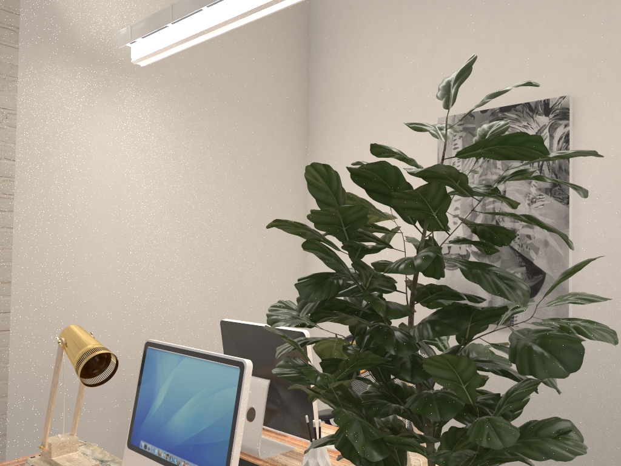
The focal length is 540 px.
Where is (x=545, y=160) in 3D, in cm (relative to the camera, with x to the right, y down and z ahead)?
(32, -11, 73)

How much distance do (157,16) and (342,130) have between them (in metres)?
1.70

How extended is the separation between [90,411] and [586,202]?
2.69 metres

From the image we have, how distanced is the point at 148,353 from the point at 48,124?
1.47 m

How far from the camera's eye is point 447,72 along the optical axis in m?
3.20

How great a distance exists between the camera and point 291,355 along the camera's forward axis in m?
1.97

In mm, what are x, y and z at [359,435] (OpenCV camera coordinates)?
(59, 232, 642)

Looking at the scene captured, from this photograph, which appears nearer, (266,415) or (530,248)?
(266,415)

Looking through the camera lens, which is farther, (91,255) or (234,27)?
(91,255)

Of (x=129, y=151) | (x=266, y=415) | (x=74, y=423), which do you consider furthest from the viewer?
(x=129, y=151)

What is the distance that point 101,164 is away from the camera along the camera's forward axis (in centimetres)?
275

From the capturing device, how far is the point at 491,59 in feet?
9.91

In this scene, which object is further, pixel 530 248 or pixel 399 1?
pixel 399 1

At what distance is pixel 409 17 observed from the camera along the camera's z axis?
11.1ft

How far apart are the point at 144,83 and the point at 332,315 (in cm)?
248

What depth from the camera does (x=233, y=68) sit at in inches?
134

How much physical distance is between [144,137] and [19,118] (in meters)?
0.64

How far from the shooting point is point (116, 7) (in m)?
2.82

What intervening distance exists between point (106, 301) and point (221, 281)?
2.46 feet

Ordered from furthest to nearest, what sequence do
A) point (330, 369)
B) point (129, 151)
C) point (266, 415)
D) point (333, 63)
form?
point (333, 63), point (129, 151), point (266, 415), point (330, 369)

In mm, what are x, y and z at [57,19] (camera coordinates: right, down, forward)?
(-1219, -1069, 2594)

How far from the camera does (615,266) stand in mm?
2576

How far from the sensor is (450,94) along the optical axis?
82cm
